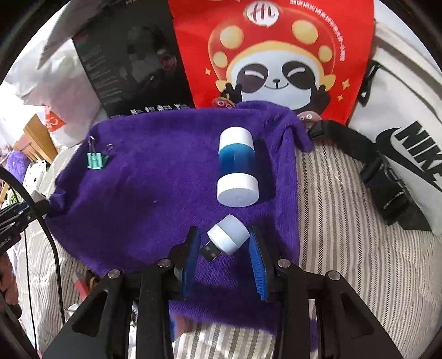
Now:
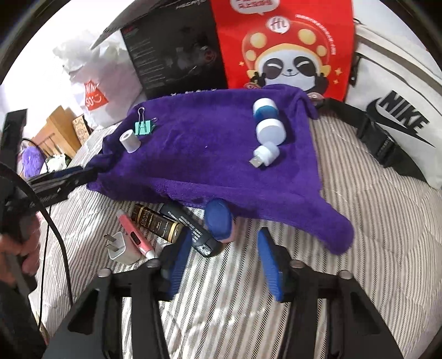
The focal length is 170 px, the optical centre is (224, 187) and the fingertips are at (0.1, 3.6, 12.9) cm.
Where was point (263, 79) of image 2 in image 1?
[238, 93]
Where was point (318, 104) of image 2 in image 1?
[314, 131]
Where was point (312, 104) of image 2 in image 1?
[305, 130]
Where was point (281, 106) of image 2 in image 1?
[260, 133]
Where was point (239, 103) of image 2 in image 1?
[204, 129]
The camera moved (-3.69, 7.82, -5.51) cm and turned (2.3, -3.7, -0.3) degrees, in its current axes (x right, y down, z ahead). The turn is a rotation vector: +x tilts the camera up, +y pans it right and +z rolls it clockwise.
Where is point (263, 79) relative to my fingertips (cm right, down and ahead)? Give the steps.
In image 1: (238, 93)
Lens distortion: too large to triangulate
Depth by eye ≈ 24.5 cm
Right of the camera ≈ 6.7 cm
Down from the camera ≈ -18.7 cm
From the fingertips = (right, down, depth) − fingertips = (6.7, -18.7, 24.5) − (0.1, 3.6, 12.9) = (6.6, -22.3, 11.6) cm
Between the fingers? no
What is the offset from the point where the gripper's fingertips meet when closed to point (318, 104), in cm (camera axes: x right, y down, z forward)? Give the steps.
In image 1: (314, 131)
Lens distortion: too large to triangulate
Depth by eye ≈ 23.4 cm
Right of the camera ≈ 16.2 cm
Down from the camera ≈ -14.3 cm
From the fingertips = (right, down, depth) − fingertips = (16.2, -14.3, 23.4) − (0.1, 3.6, 12.9) = (16.1, -17.9, 10.5) cm
Between the fingers? no
